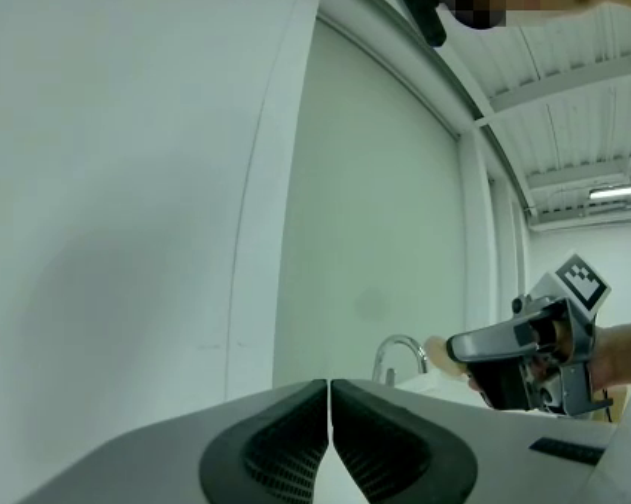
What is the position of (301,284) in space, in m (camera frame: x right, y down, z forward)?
(-0.042, 0.095, 0.650)

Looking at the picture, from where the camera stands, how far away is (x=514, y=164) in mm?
2096

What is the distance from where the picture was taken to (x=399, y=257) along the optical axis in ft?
3.128

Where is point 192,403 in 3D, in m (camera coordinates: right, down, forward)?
(-0.224, 0.267, 0.323)

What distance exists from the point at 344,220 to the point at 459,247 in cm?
109.4

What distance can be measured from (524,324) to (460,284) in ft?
4.816

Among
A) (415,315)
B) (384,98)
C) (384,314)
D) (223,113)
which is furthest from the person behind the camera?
(384,98)

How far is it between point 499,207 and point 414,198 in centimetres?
204.7

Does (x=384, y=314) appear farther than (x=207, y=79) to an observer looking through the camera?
Yes

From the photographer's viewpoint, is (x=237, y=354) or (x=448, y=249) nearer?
(x=237, y=354)

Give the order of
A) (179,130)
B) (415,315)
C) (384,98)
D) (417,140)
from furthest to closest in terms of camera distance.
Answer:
(417,140) > (384,98) > (415,315) > (179,130)

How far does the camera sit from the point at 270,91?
50.0 centimetres

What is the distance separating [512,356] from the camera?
0.145 m

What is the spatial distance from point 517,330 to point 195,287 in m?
0.444

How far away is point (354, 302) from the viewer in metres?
0.763

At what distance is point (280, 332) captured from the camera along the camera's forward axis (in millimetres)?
593

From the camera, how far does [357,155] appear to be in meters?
0.878

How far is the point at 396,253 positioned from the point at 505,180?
2558 mm

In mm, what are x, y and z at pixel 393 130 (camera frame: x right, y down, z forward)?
(406, -654, 1088)

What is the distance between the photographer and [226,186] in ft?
1.377

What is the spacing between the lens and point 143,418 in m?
0.272

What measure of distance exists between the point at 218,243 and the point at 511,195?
371.5cm

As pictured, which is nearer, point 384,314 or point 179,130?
point 179,130
